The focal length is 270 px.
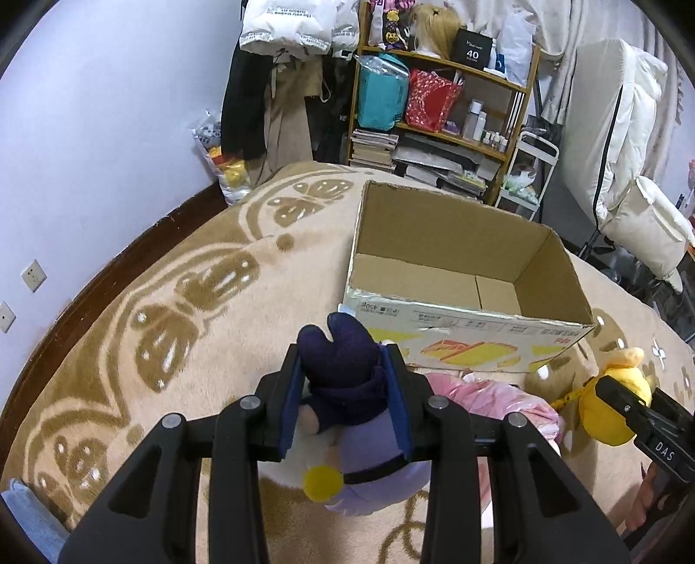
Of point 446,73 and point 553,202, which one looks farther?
point 553,202

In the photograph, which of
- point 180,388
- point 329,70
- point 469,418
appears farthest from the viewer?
point 329,70

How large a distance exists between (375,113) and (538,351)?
102.2 cm

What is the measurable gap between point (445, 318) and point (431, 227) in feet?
0.48

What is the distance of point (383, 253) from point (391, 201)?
78mm

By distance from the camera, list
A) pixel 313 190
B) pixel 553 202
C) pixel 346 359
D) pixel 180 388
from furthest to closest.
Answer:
pixel 553 202, pixel 313 190, pixel 180 388, pixel 346 359

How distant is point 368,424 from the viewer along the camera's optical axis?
3.75 inches

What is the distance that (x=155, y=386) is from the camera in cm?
21.4

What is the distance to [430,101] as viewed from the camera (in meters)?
0.84

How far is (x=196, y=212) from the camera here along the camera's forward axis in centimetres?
111.7

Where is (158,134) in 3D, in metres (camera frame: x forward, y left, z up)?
(0.740, 0.725, 0.583)

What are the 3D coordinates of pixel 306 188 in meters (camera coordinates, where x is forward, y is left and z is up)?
(0.495, 0.073, 0.183)

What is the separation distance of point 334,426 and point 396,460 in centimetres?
2.8

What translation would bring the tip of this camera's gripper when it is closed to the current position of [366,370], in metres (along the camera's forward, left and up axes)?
(-0.028, -0.009, 0.000)

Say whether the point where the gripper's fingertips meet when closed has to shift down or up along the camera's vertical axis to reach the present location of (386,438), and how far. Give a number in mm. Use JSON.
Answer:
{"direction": "down", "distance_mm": 26}

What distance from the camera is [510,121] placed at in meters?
0.88

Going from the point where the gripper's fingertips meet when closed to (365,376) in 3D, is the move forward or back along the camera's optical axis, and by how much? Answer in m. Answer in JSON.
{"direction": "back", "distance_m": 0.029}

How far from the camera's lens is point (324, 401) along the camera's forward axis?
0.10 metres

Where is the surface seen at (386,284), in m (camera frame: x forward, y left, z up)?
(0.313, -0.050, -0.002)

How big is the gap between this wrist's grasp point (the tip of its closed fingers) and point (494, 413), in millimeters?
106

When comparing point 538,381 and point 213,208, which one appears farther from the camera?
point 213,208

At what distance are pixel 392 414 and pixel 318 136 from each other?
120.7 centimetres

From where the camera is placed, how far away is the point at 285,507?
0.15 m

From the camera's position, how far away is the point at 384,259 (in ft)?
1.10

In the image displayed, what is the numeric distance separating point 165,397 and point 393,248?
306mm

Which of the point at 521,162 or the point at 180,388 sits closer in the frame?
the point at 180,388

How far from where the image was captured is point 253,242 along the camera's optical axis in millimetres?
368
